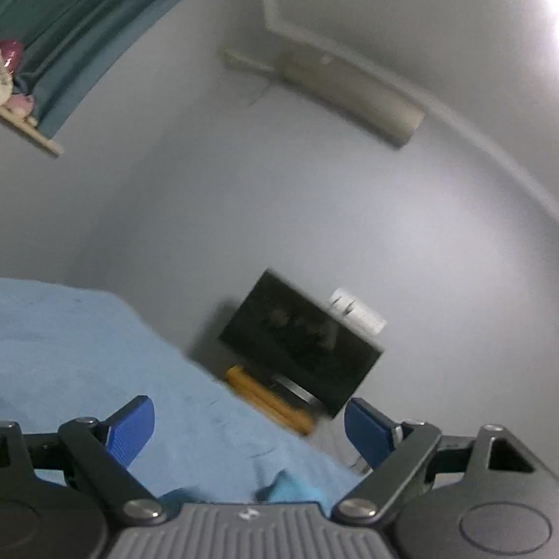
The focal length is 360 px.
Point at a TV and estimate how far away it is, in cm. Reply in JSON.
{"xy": [281, 331], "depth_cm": 191.3}
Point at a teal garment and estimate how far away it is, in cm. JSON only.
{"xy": [72, 33], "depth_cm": 121.7}
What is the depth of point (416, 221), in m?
1.976
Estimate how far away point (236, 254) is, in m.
2.120
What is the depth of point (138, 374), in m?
0.823
